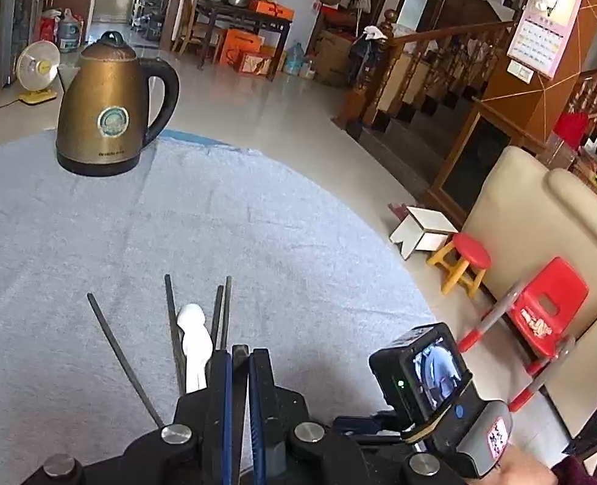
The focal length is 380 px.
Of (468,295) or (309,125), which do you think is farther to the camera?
(309,125)

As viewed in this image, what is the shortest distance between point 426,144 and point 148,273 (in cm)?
298.3

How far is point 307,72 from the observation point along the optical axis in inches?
188.73

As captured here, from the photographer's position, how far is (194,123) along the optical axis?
242.1 cm

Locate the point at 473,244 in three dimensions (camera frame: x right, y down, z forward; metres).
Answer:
(0.970, 0.000, 1.910)

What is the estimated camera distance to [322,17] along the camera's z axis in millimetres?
4560

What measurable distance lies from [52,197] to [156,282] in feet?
0.820

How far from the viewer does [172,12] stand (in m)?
3.782

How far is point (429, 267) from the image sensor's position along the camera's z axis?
1.992 meters

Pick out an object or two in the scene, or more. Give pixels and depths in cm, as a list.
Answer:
- brass-coloured kettle (106, 109): 52.5 cm

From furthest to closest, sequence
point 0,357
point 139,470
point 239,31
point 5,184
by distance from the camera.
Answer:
point 239,31 > point 5,184 > point 0,357 > point 139,470

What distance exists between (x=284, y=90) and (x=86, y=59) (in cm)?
365.0

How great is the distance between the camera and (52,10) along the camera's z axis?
284.8cm

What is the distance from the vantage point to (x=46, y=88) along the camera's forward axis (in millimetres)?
2010

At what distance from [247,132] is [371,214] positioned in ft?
3.460

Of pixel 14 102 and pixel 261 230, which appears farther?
pixel 14 102

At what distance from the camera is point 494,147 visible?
2091 millimetres

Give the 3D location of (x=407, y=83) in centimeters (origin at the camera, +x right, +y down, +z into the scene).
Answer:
(108.4, -149.5, 323.9)
